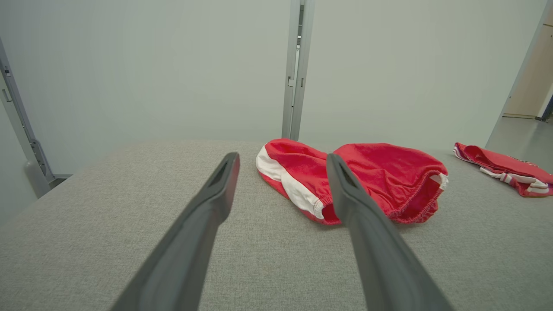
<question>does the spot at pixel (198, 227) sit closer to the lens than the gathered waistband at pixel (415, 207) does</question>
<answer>Yes.</answer>
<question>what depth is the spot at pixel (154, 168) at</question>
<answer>Depth: 15.7 inches.</answer>
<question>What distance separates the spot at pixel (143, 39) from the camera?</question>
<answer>Approximately 27.9 inches.</answer>
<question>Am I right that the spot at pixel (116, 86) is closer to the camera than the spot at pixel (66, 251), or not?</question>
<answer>No.</answer>
